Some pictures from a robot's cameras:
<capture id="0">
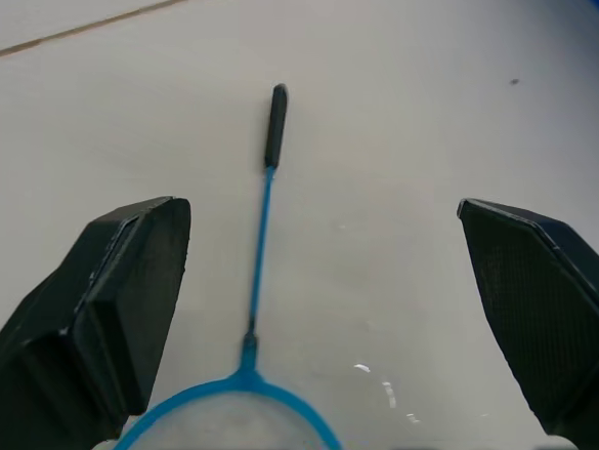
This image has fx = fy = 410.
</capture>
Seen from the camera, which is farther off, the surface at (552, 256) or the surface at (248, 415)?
The surface at (248, 415)
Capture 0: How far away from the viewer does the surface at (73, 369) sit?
5.7 cm
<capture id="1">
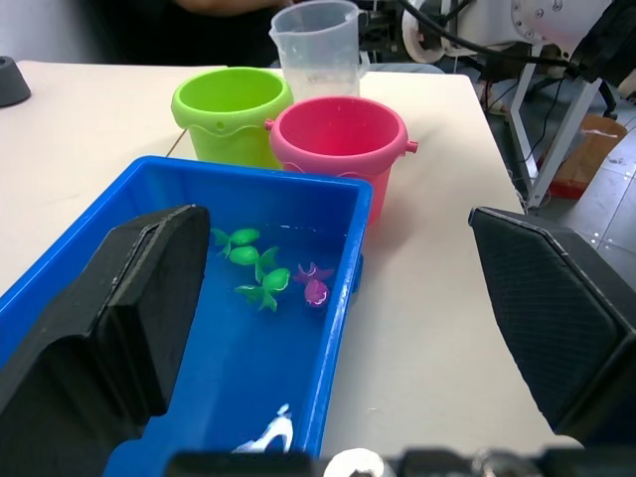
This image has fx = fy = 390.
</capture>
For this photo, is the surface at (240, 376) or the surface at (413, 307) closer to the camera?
The surface at (240, 376)
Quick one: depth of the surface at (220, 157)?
37.2 cm
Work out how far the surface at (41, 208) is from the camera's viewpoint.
40.0 cm
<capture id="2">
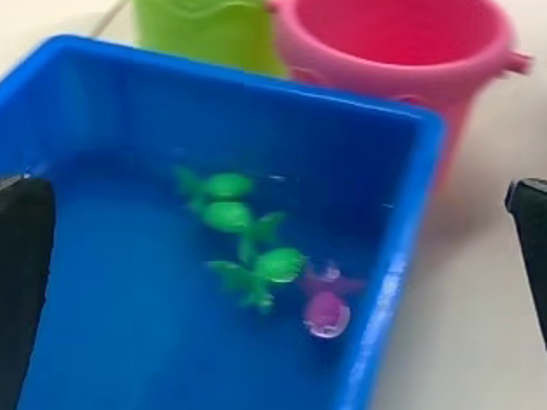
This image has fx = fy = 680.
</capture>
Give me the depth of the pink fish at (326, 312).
28.9 cm
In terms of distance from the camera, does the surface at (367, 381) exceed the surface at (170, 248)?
No
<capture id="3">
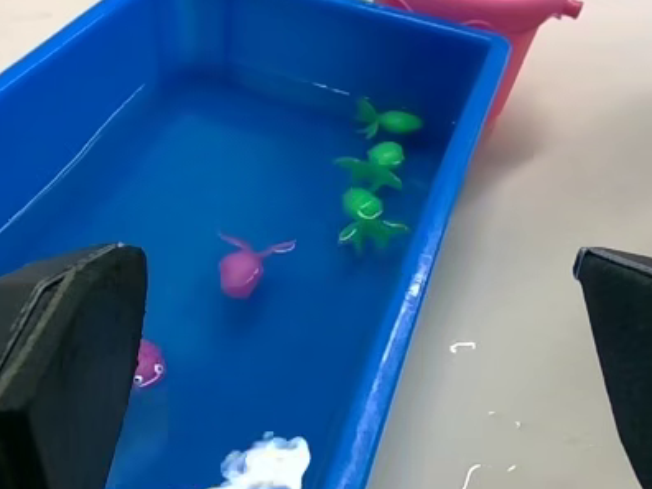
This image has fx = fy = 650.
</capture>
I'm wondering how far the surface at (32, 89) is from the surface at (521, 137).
27.9 cm
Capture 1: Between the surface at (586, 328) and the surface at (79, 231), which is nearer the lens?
The surface at (586, 328)
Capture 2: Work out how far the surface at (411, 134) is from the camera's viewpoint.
29.8 cm
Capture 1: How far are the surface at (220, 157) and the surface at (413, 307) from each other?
22.2 cm
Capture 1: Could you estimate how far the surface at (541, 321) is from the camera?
7.2 cm
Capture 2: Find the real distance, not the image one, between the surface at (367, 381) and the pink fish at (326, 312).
8.4 cm
